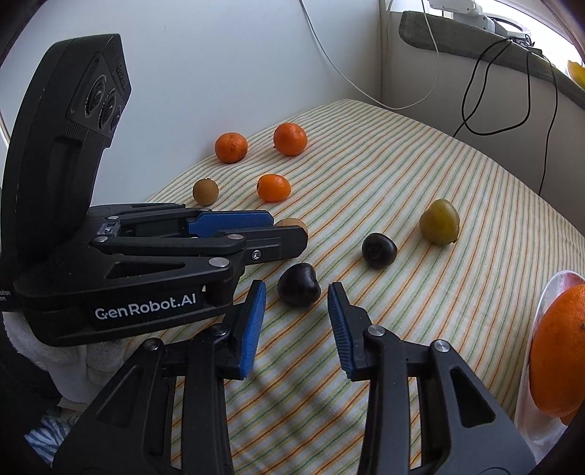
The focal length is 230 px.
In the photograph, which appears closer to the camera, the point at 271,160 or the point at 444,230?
the point at 444,230

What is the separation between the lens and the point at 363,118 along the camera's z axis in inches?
11.29

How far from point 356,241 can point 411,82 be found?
15.81 inches

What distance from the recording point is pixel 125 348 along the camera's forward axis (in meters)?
0.12

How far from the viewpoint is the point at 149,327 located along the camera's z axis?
49 mm

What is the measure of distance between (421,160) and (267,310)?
0.702ft

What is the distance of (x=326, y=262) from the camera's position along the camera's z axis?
0.15 metres

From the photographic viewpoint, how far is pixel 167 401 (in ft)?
0.16

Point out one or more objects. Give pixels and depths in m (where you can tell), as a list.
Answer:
- striped cloth (402,183): 0.192 m
- dark plum-like fruit (299,291): 0.121 m
- small glossy orange fruit (273,187): 0.183 m
- yellow-green fruit (439,227): 0.135 m
- white bowl (541,303)
- white wall (219,55): 0.193 m

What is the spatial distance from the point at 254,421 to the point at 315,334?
0.06 m

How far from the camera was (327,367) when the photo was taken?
4.11 inches

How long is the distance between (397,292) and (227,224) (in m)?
0.12

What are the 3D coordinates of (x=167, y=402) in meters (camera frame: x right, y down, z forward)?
(-0.041, 0.055, 0.048)

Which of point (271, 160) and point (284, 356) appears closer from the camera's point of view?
point (284, 356)

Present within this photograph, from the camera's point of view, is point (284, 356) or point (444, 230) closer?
point (284, 356)

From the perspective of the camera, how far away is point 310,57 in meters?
0.27

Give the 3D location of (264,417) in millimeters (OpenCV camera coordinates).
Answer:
(-16, 99, 87)

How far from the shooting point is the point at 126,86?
0.277 ft
